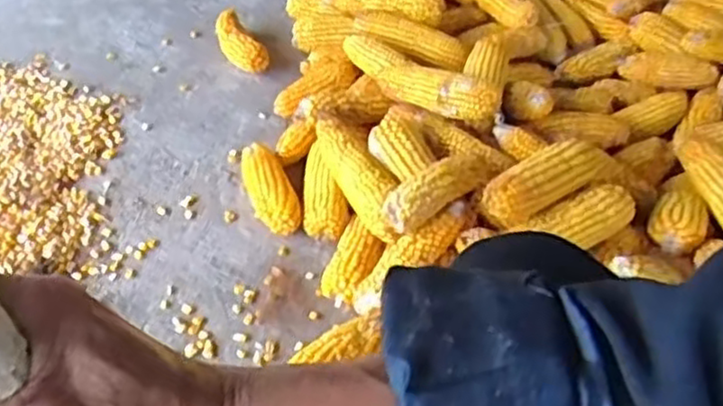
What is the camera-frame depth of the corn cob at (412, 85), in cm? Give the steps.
Opposite edges: (344, 50), (499, 111)
Actual size across the line of sight ≈ 21.2 cm
Apparent size = √((499 − 344)² + (111 − 50)²) = 167 px
Focal length ≈ 710 px
Distance = focal length × actual size / apparent size = 710 × 21.2 / 167 = 90.1 cm
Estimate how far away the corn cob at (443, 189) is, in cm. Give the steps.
Opposite edges: (386, 224), (483, 158)
Actual size across the line of sight ≈ 12.5 cm
Apparent size = √((483 − 386)² + (224 − 158)²) = 117 px
Distance = focal length × actual size / apparent size = 710 × 12.5 / 117 = 75.9 cm
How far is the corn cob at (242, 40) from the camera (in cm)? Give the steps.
Opposite edges: (217, 16), (264, 72)
Actual size across the line of sight ≈ 10.6 cm
Apparent size = √((264 − 217)² + (72 − 16)²) = 73 px
Distance = focal length × actual size / apparent size = 710 × 10.6 / 73 = 103.1 cm
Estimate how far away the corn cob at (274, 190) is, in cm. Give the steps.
Opposite edges: (247, 147), (291, 234)
Actual size across the line of sight ≈ 11.9 cm
Apparent size = √((291 − 247)² + (234 − 147)²) = 97 px
Distance = focal length × actual size / apparent size = 710 × 11.9 / 97 = 87.1 cm
